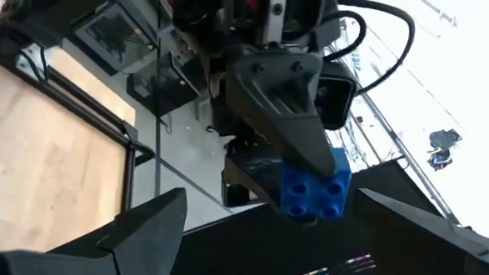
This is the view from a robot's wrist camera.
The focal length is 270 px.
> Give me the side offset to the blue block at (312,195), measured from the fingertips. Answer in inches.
Right by 0.9in.
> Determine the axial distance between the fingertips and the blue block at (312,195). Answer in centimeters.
Roughly 2.0cm.
